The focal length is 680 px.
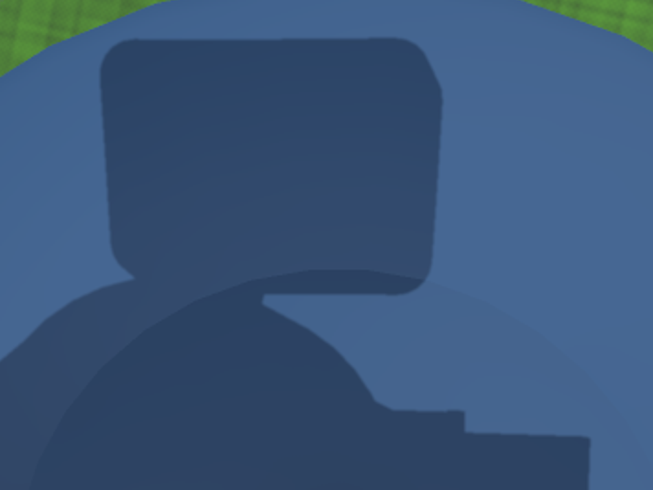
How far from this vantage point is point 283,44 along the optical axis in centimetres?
12.9

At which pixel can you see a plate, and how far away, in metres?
(378,362), 0.137 metres

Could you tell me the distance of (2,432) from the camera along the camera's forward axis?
14.3cm

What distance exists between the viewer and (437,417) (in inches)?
5.31

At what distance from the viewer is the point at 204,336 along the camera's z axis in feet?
0.465

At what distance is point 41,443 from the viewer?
145 millimetres

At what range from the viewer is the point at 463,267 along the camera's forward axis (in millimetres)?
134

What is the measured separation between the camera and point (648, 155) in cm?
12.1
